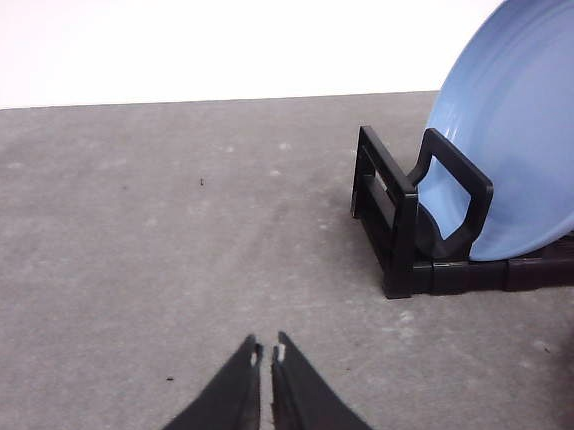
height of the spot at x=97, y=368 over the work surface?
0.0cm

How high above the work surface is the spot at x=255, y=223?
0.0cm

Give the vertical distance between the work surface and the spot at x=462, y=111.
7.8cm

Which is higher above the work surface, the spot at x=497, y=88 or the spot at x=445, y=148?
the spot at x=497, y=88

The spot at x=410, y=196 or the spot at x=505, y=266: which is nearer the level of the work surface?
the spot at x=505, y=266

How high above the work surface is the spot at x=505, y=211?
4.3cm

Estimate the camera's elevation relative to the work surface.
20.6cm

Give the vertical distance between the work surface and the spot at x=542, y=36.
14.2cm

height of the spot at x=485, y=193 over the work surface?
7.2cm

